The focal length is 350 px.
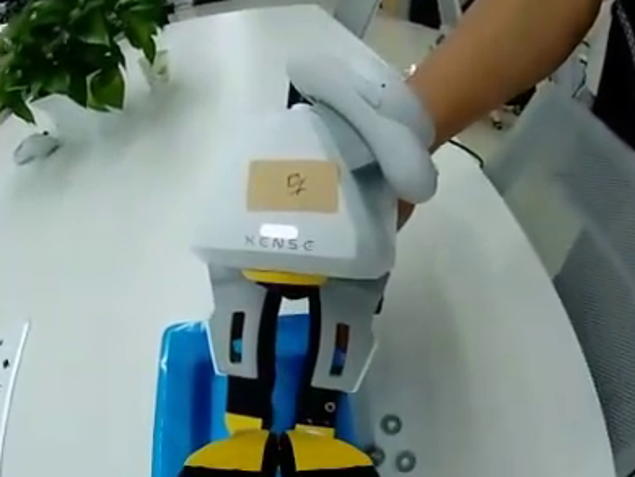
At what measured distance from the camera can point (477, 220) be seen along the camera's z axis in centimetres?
37.0

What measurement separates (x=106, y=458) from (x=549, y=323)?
415 mm

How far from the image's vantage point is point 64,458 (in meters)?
0.179

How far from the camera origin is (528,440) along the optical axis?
0.204 metres

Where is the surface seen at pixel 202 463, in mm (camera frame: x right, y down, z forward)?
(-29, 58, 72)

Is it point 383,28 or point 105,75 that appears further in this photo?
point 383,28

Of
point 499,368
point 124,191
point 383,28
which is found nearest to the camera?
point 499,368

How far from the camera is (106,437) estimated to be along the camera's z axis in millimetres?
200

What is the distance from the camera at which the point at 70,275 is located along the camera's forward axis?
0.310m

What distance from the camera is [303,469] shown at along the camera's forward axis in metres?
0.074

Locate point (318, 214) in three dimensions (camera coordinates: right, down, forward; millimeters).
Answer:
(0, -7, 94)

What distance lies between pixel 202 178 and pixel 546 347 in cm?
43.4

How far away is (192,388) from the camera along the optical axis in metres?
0.230

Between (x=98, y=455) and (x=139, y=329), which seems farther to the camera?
(x=139, y=329)

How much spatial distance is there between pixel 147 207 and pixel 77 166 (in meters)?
0.222

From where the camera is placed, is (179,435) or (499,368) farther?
(499,368)

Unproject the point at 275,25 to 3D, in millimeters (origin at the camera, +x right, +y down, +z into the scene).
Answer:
(-123, -774, 1063)

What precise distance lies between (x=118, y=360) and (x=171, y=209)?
0.634ft

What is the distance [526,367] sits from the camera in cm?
24.9

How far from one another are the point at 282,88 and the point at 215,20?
1.010 meters

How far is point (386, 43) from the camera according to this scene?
3.289 m

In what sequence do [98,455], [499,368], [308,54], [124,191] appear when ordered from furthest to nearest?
[124,191]
[499,368]
[98,455]
[308,54]

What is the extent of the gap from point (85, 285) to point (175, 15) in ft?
20.944
